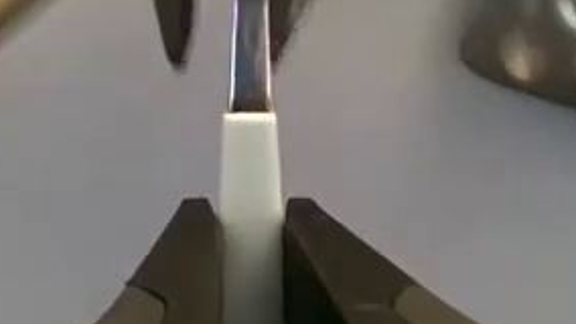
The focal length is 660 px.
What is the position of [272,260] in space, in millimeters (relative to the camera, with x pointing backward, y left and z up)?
(-95, 2, -14)

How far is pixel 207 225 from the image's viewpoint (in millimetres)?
93

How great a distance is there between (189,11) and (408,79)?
225 mm

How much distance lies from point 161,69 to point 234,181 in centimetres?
27.8

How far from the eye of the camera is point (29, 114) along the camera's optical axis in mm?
314

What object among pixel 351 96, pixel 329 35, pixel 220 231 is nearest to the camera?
pixel 220 231

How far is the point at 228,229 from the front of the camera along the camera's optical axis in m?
0.095

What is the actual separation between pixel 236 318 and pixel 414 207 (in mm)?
254

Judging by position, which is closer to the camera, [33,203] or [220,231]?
[220,231]

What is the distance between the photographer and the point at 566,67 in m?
0.411

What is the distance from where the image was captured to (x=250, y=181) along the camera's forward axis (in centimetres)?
9.8

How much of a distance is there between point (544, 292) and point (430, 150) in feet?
0.296

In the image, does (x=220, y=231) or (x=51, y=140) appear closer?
(x=220, y=231)

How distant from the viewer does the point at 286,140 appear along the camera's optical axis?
34.8cm

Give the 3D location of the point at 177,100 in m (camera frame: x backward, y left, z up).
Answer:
(-0.348, 0.059, 0.033)

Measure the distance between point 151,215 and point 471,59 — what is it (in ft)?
0.784

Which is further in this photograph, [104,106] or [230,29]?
[230,29]

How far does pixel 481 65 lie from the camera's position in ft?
1.412

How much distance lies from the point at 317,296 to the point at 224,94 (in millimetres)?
288

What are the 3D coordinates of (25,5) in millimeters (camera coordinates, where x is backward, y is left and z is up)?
(-372, 156, 93)

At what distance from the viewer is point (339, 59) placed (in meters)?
0.411

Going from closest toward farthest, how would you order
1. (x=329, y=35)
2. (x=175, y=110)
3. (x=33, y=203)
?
(x=33, y=203), (x=175, y=110), (x=329, y=35)

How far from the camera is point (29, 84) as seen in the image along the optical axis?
32.8cm
